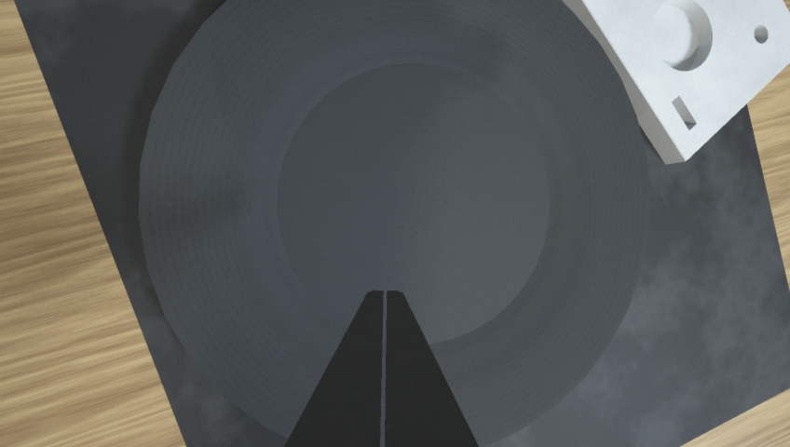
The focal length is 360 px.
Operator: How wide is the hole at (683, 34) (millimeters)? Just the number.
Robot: 41
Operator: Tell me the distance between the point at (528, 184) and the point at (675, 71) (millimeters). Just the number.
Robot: 106
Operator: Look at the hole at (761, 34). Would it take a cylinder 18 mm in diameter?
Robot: No.
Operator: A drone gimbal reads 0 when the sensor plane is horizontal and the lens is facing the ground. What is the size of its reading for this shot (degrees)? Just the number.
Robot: 11
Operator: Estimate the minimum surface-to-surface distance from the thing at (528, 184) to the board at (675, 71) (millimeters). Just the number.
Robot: 10
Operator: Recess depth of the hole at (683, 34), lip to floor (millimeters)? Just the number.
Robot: 8
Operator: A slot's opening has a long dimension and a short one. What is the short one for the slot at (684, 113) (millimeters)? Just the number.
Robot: 7
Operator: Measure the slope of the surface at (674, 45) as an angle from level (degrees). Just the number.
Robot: 0
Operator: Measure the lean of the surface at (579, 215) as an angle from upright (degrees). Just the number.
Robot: 72
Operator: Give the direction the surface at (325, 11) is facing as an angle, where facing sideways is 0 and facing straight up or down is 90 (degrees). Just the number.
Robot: 79
